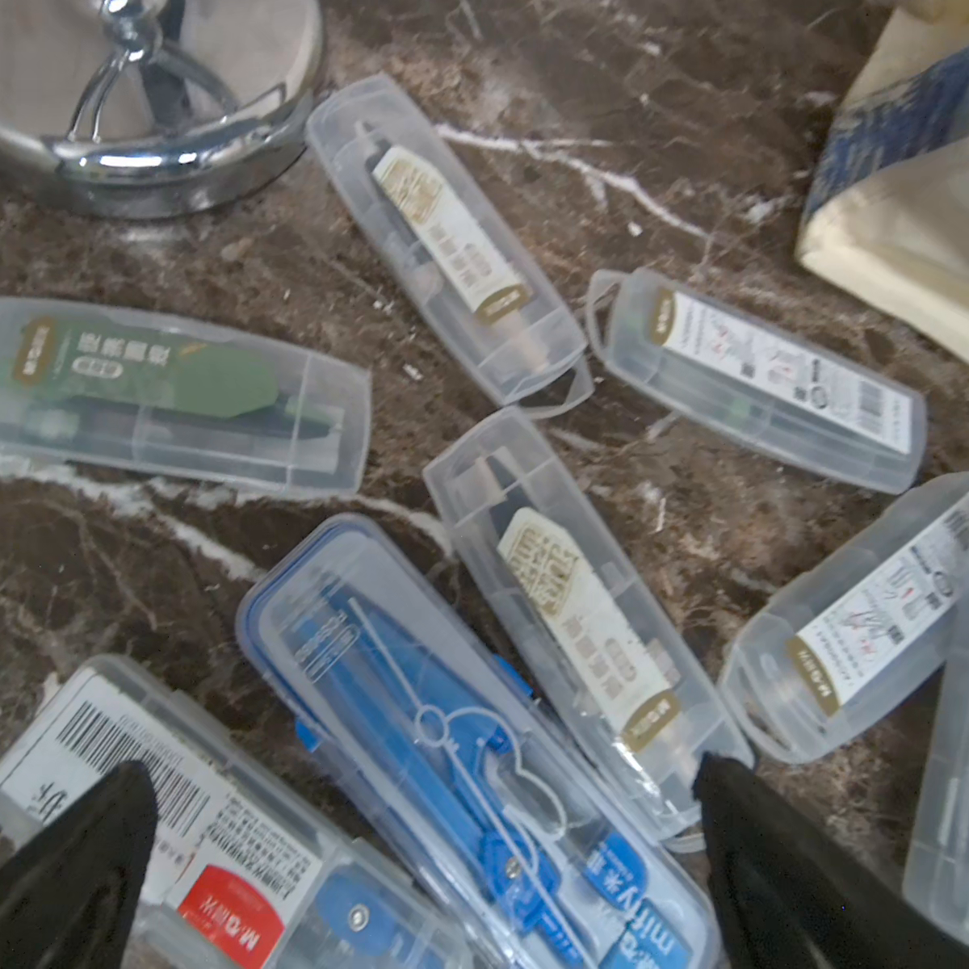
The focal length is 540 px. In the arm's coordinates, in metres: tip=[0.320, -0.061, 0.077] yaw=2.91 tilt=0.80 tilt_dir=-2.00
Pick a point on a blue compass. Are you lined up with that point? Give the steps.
Blue compass: pixel (459, 754)
Where the gripper would land, going straight down: (384, 747)
Error right in the picture ≈ 0.021 m
Error up in the picture ≈ -0.002 m
Picture right, in the arm's axes = (cos(yaw), sin(yaw)) = (cos(2.91), sin(2.91)) = (-0.973, 0.230)
Picture up, in the arm's axes = (-sin(yaw), cos(yaw)) = (-0.230, -0.973)
Move = error right · picture right + error up · picture up = 0.021 · (-0.973, 0.230) + (-0.002) · (-0.230, -0.973) = (-0.020, 0.007) m
New position = tip + move = (0.320, -0.061) + (-0.020, 0.007) = (0.300, -0.054) m
Length of the move = √((-0.020)² + 0.007²) = 0.021 m
Lined up (within 0.02 m)? 0.021 ≥ 0.02, so no
